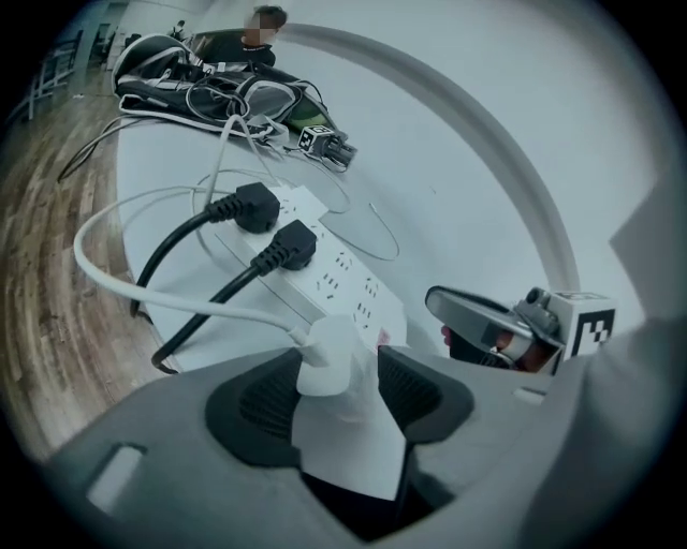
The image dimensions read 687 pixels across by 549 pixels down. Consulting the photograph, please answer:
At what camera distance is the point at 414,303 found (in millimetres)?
329

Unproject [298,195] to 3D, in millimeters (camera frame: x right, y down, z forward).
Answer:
(-56, -98, 190)

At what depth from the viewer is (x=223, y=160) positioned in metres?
0.175

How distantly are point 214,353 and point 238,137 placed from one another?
0.364 m

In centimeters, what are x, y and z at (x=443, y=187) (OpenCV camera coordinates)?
(58.6, -49.8, 79.0)

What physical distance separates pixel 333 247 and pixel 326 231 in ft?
0.077

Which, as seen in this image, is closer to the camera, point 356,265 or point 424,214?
point 356,265

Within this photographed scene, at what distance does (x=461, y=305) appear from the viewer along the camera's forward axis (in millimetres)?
124

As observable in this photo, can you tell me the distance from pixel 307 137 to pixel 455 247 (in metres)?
0.962

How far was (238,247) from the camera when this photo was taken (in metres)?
0.114

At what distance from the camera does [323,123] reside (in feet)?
1.480

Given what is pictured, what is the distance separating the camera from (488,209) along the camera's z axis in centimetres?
70.7

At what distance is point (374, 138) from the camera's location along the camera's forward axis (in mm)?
855

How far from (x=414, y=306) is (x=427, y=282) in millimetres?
206

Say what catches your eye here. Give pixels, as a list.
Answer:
- white charger (329,358)

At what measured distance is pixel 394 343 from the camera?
0.500ft

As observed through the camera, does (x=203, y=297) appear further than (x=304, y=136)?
No
